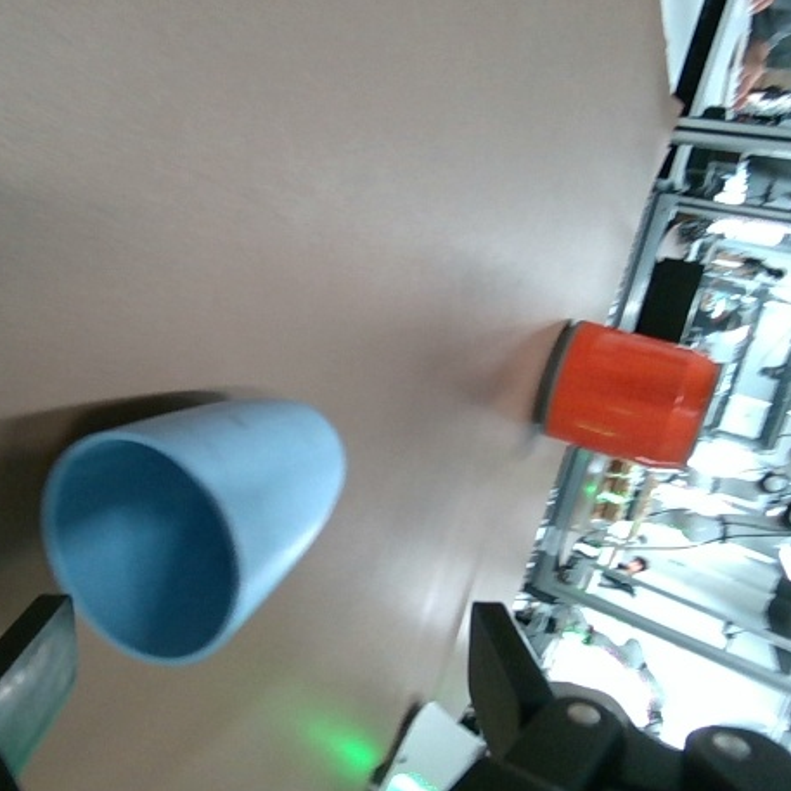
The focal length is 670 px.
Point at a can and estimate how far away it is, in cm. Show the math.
Position in the image: (627, 395)
Edge pixels: (605, 453), (644, 337)
Span in the image = √((644 − 605)² + (453 − 337)²) = 122 px
Physical span ≈ 17.1 cm
Distance = focal length × physical span / span in the image = 670 × 17.1 / 122 = 93.9 cm
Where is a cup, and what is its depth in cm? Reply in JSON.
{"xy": [191, 525], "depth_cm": 26.3}
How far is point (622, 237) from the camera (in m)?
1.226
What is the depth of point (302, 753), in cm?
53.1
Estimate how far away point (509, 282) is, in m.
0.654
